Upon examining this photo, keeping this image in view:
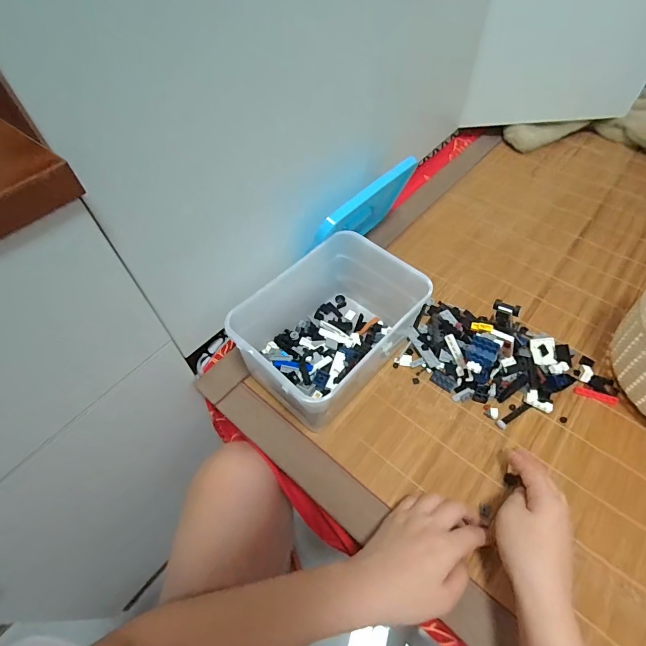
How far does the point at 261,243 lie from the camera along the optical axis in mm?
553

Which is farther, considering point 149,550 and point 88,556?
point 149,550

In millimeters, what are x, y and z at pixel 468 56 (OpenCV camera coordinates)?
(263, -483, 680)

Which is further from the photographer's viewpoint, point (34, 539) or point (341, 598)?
point (34, 539)

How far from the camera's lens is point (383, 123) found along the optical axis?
61.1 centimetres

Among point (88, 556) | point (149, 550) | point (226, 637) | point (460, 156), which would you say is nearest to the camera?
point (226, 637)

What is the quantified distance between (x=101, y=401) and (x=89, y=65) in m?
0.312

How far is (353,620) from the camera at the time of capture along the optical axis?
0.997ft

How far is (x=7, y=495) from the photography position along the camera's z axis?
1.214 ft

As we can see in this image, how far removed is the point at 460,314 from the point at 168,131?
17.33 inches

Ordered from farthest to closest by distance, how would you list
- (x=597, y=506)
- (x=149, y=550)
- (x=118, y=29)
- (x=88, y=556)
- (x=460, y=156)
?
(x=460, y=156)
(x=149, y=550)
(x=88, y=556)
(x=597, y=506)
(x=118, y=29)

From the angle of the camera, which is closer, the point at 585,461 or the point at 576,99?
the point at 585,461

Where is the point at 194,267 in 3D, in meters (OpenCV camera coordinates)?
(-0.160, -0.069, 0.467)

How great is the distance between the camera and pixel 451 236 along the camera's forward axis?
0.664 meters

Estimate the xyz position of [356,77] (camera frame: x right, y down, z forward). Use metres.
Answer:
(0.050, -0.364, 0.556)

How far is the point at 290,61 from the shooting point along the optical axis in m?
0.506

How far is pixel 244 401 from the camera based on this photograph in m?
0.486

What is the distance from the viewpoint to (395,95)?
597 mm

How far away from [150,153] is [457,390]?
0.448 m

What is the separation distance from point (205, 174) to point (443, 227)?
421mm

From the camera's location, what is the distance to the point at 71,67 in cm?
27.8

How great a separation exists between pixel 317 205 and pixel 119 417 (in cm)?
41.0

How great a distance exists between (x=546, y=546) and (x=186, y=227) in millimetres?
485
